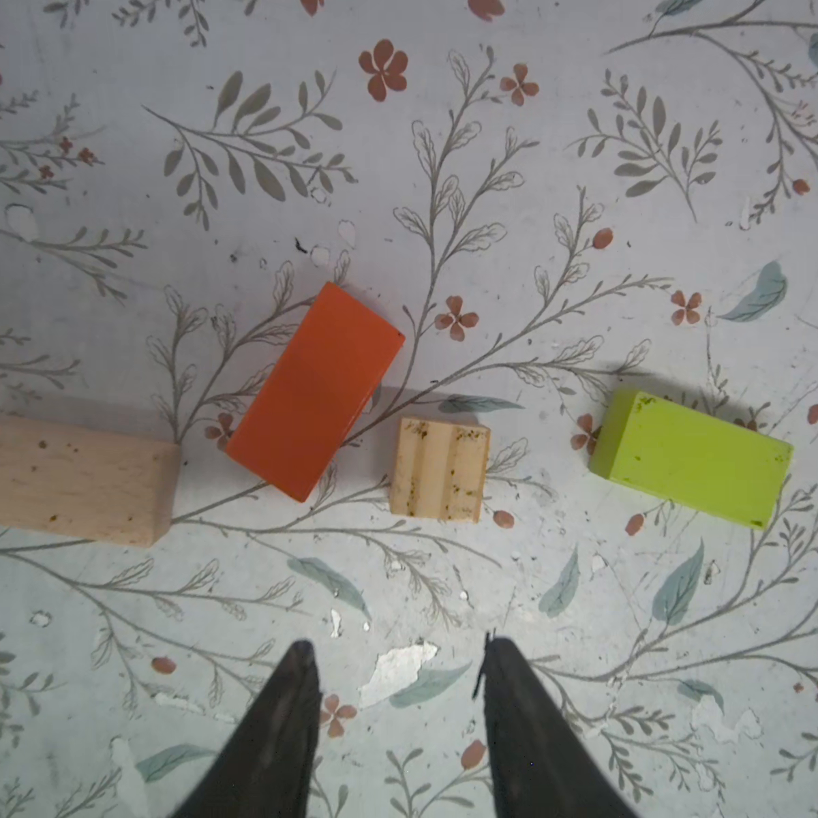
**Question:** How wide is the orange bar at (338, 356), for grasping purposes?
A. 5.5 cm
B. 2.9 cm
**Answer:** B

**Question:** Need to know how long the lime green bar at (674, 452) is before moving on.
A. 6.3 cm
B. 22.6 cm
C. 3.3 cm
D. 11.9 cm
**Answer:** A

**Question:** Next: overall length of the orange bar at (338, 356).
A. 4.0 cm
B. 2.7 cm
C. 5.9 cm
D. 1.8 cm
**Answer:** C

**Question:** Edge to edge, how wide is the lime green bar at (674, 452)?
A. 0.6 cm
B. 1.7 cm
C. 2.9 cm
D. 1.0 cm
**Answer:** C

